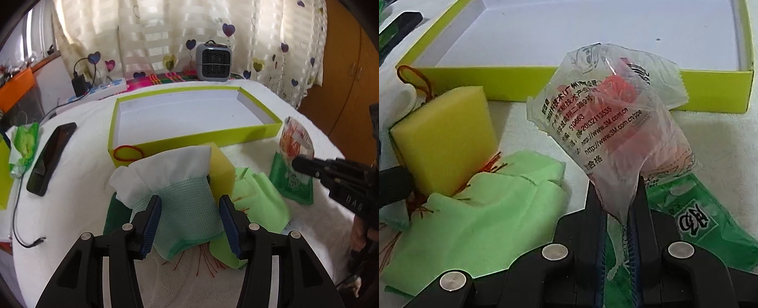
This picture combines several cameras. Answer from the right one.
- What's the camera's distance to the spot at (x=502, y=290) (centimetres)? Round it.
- roughly 7cm
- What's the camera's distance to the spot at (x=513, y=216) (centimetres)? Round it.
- roughly 16cm
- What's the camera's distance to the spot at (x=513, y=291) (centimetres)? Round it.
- roughly 7cm
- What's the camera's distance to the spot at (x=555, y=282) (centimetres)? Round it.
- roughly 8cm
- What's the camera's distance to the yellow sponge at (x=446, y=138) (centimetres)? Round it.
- roughly 18cm
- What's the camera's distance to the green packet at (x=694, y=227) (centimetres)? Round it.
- roughly 14cm
